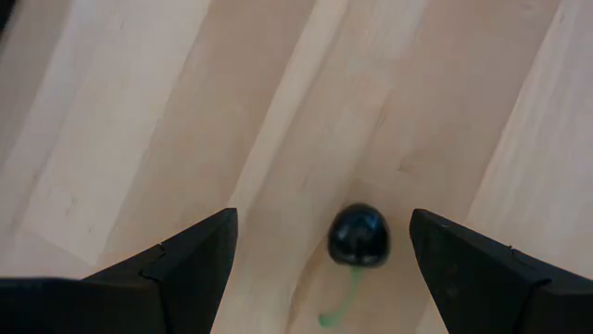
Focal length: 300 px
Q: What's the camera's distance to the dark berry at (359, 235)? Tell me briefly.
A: I'd say 12.0 centimeters.
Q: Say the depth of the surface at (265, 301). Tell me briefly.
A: The camera is 13.3 centimeters from the surface at (265, 301).
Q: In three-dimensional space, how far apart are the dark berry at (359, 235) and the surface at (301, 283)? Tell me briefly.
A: They're about 3.5 centimeters apart.
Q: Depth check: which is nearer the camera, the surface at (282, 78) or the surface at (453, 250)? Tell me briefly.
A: The surface at (453, 250) is in front.
